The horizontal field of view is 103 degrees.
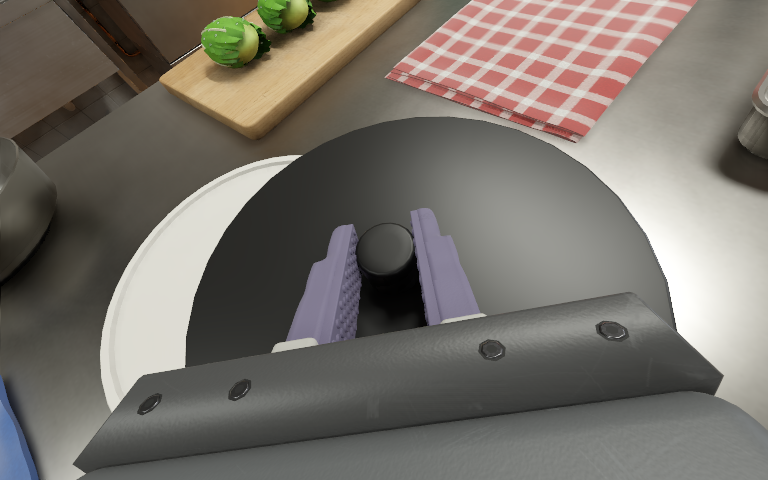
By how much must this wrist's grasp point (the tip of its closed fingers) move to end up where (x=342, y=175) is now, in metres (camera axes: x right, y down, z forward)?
(-0.027, -0.038, 0.044)

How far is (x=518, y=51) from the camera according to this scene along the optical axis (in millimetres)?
345

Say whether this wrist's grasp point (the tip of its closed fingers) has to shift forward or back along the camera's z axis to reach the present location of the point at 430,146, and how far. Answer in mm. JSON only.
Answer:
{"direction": "forward", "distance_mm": 40}

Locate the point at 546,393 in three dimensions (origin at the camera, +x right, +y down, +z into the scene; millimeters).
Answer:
(25, 24, 48)

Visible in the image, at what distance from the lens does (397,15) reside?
0.437m

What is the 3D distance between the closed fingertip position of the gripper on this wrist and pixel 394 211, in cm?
2.5

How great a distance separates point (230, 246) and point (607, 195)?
206 mm

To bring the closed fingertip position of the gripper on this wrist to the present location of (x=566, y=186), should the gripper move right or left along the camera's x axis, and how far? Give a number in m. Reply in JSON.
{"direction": "right", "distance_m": 0.092}

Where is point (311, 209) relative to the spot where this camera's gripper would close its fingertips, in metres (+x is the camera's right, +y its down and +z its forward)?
(-0.045, -0.016, 0.035)

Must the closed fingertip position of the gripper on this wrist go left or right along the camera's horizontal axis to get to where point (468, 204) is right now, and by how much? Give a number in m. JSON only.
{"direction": "right", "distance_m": 0.044}

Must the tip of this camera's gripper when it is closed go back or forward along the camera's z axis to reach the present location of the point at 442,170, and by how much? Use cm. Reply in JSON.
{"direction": "forward", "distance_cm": 2.8}

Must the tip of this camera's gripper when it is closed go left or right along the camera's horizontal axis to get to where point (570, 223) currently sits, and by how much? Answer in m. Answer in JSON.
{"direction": "right", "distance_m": 0.088}

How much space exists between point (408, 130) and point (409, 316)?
0.125 meters

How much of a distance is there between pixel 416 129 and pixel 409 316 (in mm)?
125

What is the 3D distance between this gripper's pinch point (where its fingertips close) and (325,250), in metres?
0.038

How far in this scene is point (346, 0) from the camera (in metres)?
0.464

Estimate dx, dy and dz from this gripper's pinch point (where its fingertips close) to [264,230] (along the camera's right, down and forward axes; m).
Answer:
(-0.073, -0.003, 0.034)

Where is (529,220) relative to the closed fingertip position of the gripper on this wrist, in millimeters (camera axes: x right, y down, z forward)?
(71, -7, 0)

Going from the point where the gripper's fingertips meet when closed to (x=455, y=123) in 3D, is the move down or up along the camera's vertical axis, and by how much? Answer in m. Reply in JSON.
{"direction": "up", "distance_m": 0.072}

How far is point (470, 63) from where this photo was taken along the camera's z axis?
353mm
